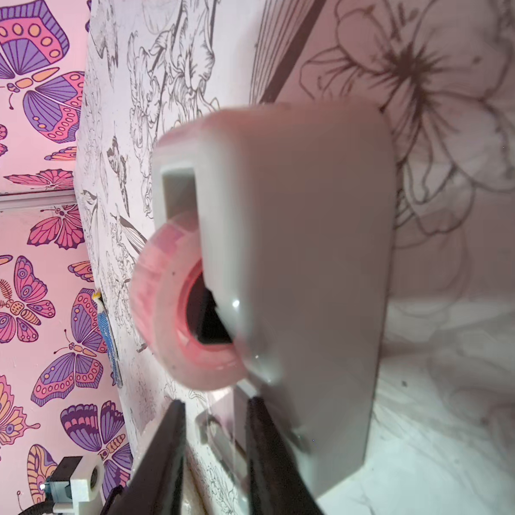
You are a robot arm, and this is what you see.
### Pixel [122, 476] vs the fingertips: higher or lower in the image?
Lower.

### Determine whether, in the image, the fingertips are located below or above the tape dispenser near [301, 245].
Below.

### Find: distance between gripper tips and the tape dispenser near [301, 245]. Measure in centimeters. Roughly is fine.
About 6 cm.

